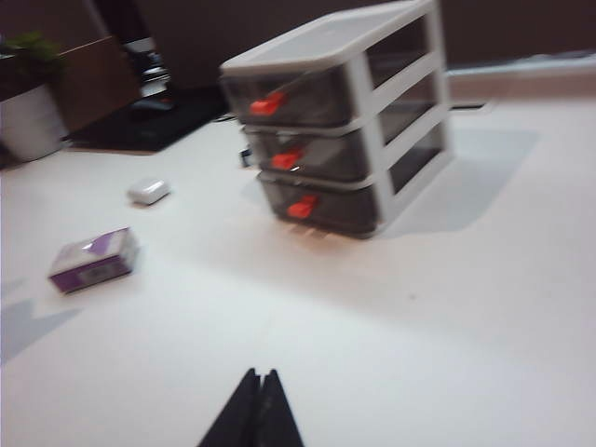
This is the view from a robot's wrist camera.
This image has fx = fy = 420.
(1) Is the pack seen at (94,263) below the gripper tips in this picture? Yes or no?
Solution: No.
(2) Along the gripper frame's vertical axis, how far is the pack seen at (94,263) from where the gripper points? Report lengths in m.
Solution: Down by 0.170 m.
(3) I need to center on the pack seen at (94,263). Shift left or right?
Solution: Left.
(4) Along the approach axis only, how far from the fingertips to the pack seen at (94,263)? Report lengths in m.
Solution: 0.268 m.
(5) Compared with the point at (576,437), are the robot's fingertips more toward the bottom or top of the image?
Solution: Top.
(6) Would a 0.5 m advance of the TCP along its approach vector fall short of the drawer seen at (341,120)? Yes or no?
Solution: No.
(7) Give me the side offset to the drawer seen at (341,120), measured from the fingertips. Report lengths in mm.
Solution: Right by 32 mm.
